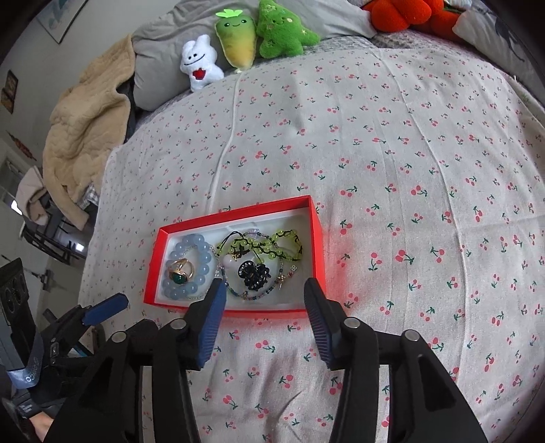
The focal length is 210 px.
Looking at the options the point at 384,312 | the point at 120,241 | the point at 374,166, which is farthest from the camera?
the point at 120,241

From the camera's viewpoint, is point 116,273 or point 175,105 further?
point 175,105

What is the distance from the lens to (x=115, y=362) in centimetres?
4.8

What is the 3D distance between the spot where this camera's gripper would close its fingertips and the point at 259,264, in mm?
43

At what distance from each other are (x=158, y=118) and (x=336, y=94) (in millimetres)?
444

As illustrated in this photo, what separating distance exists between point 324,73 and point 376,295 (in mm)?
355

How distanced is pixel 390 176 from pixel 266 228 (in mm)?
146

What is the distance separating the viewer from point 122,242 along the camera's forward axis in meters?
0.350

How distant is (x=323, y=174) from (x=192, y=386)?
28.9 centimetres

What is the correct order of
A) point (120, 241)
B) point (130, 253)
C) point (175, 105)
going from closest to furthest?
point (130, 253), point (120, 241), point (175, 105)

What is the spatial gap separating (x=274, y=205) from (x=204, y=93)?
0.398m

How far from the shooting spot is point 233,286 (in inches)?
7.18

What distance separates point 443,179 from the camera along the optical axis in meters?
0.163

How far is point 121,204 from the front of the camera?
0.447 m

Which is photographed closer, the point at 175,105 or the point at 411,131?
the point at 411,131

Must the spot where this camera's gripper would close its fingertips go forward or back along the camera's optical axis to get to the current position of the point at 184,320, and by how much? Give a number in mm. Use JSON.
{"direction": "back", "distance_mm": 50}

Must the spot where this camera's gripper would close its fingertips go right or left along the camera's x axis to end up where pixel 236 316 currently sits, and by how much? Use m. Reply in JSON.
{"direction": "left", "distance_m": 0.029}

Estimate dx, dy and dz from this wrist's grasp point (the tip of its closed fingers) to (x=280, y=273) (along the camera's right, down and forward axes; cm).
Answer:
(1.1, 0.0, 4.3)

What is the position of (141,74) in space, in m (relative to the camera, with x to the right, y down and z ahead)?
(-0.495, -0.618, 0.542)

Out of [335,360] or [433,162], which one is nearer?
[335,360]

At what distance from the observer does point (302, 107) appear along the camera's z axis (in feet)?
0.924

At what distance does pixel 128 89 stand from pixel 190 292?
3.236 feet

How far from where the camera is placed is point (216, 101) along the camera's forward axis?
37.4 cm

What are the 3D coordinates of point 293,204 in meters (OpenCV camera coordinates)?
(0.023, -0.022, 0.179)

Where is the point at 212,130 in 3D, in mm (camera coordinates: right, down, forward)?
(-106, -195, 366)

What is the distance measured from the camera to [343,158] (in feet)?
0.735

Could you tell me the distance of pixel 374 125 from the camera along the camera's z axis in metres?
0.235
